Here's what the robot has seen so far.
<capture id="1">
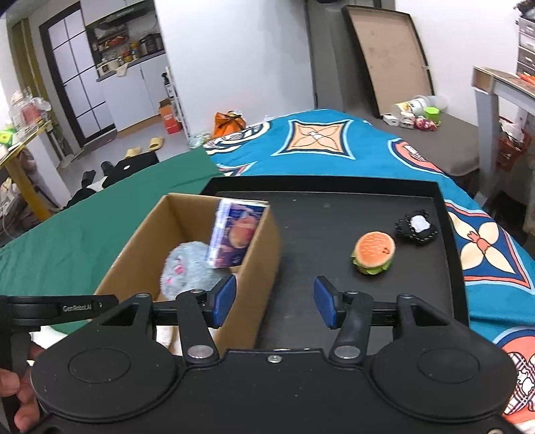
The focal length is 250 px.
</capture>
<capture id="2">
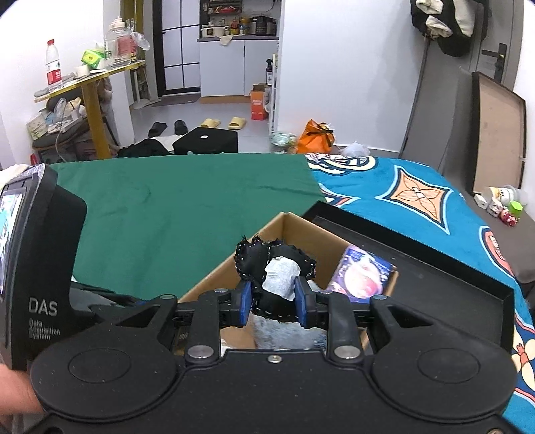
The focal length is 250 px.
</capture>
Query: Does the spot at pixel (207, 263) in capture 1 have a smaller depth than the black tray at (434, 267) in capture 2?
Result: Yep.
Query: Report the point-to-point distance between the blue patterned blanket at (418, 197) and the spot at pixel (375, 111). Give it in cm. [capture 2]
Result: 112.4cm.
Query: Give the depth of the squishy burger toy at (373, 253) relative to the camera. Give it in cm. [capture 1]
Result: 27.3cm.
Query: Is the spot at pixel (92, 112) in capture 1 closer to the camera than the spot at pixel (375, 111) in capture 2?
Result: Nope.
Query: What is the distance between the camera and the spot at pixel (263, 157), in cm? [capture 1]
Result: 53.2cm.
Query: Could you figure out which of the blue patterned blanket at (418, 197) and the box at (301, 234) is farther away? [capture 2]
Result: The blue patterned blanket.
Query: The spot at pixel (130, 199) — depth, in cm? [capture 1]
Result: 50.7cm.
